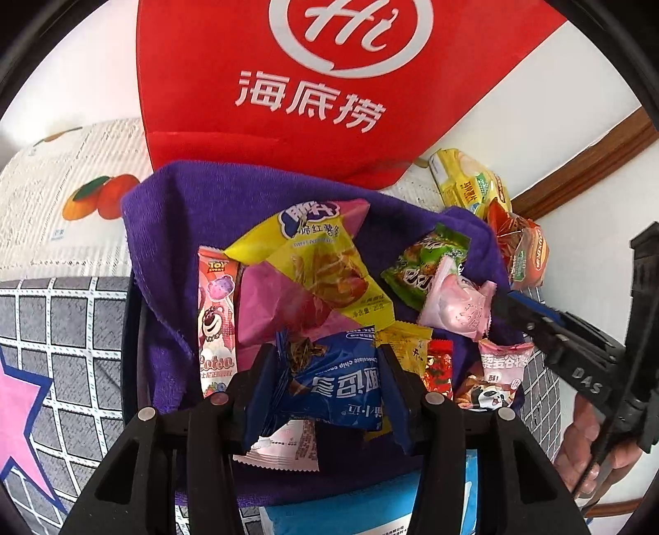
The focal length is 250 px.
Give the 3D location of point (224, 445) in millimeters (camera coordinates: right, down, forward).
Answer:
(-29, 47, 60)

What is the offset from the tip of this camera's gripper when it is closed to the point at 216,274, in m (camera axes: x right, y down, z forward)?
(-0.062, -0.041, 0.006)

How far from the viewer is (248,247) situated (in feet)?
0.438

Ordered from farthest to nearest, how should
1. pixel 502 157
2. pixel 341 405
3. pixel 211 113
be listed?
pixel 502 157
pixel 211 113
pixel 341 405

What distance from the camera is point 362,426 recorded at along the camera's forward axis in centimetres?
9.6

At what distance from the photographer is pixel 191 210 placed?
15.0 cm

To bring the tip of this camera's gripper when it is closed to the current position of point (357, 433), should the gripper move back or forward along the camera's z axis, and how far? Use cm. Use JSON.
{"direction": "forward", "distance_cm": 1.9}

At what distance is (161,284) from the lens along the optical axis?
122 mm

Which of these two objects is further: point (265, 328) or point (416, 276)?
point (416, 276)

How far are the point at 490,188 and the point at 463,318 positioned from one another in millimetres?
217

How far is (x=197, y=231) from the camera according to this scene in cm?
15.4

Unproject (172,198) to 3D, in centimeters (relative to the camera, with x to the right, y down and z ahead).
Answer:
(-9.8, -5.6, 13.5)

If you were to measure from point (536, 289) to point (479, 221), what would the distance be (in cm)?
24.3

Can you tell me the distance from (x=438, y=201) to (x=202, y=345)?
0.312 m

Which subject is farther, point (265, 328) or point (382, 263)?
point (382, 263)

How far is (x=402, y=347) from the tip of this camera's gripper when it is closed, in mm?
53

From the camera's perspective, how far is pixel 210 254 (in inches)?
5.71

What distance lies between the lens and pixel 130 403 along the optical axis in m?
0.090

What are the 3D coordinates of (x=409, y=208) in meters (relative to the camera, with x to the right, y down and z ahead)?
(0.074, -0.068, 0.206)

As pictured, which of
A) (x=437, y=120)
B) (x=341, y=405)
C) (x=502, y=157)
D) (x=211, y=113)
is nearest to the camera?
(x=341, y=405)

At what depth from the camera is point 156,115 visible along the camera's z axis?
10.9cm

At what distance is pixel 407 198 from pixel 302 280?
8.08 inches

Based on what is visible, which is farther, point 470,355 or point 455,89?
point 470,355

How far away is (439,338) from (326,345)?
12.9cm

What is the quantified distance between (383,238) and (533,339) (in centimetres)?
14.4

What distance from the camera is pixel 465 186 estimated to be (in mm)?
268

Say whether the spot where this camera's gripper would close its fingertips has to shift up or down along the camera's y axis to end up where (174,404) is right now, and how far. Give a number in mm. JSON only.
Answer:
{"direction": "down", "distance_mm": 24}
